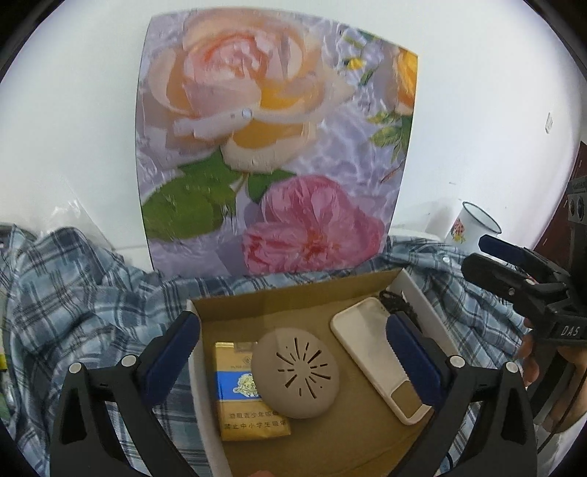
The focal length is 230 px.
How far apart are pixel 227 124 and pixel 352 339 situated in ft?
0.77

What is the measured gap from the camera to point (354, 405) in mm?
159

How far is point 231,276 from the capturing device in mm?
251

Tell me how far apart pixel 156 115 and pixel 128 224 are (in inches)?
5.73

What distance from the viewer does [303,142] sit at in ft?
0.65

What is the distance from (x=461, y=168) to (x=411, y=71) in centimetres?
28.5

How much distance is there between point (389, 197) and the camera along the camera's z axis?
25.3cm

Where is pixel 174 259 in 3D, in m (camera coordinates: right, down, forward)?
(-0.130, 0.014, 0.223)

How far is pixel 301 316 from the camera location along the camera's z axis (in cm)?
22.1

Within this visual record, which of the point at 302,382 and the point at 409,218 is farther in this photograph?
the point at 409,218

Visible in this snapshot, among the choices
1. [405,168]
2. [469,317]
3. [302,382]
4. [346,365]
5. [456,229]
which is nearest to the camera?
[302,382]

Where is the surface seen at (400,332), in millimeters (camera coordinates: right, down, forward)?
(50, 39, 91)

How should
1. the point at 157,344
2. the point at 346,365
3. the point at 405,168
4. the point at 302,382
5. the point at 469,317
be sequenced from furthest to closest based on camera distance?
the point at 405,168 > the point at 469,317 > the point at 346,365 > the point at 302,382 > the point at 157,344

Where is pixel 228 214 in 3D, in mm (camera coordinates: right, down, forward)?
(-65, -32, 216)

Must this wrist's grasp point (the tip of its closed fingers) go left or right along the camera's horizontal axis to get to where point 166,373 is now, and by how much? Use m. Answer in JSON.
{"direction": "left", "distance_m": 0.050}

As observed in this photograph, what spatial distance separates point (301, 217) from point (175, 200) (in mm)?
131

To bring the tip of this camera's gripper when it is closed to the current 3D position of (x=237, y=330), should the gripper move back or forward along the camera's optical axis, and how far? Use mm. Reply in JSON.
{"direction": "forward", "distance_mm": 66}

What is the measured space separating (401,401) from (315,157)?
0.25m

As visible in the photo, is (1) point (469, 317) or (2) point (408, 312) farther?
(1) point (469, 317)

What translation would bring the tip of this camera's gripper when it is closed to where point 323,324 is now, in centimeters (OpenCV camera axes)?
(3.0, 4.3, 8.9)

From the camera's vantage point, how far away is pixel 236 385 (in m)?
0.14

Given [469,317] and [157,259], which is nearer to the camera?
[157,259]

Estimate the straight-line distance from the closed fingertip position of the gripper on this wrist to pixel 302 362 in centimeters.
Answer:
6.6

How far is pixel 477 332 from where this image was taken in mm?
230

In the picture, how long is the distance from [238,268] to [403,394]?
0.735ft

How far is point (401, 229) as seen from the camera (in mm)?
408

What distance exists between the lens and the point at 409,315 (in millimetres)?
216
